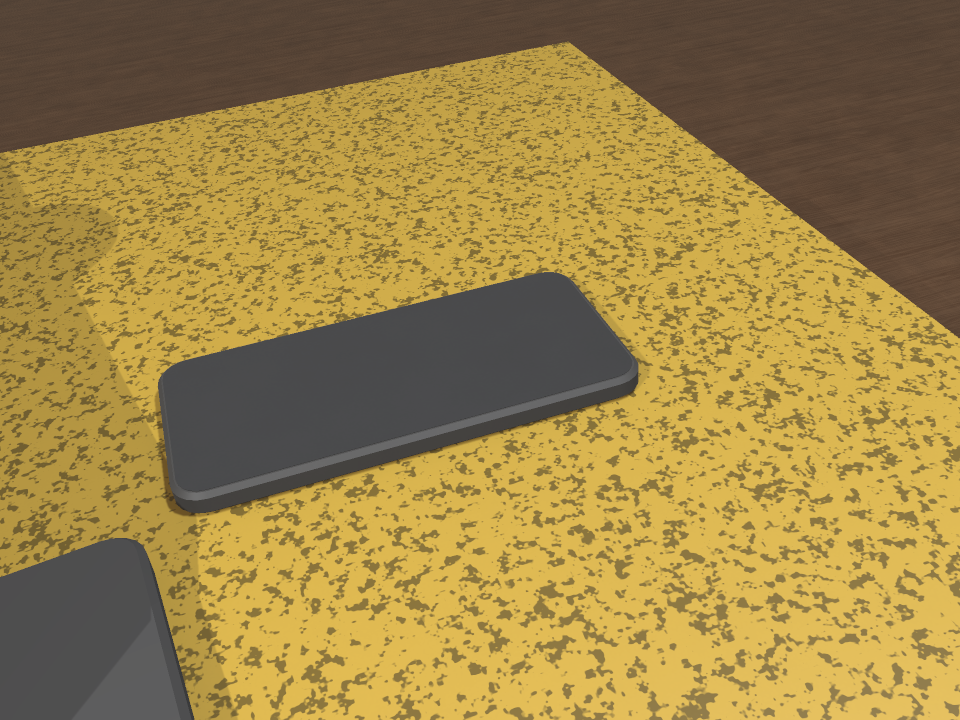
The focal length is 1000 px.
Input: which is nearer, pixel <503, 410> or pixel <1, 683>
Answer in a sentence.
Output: Weighing pixel <503, 410> against pixel <1, 683> for camera distance, the nearer is pixel <1, 683>.
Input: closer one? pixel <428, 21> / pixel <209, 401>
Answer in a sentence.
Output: Out of pixel <428, 21> and pixel <209, 401>, closest to the camera is pixel <209, 401>.
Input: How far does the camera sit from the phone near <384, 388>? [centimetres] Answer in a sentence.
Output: Relative to the camera, the phone near <384, 388> sits at a depth of 31.2 cm.
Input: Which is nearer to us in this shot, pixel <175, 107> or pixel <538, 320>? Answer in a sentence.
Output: Comparing pixel <175, 107> and pixel <538, 320>, the smaller distance from the camera belongs to pixel <538, 320>.
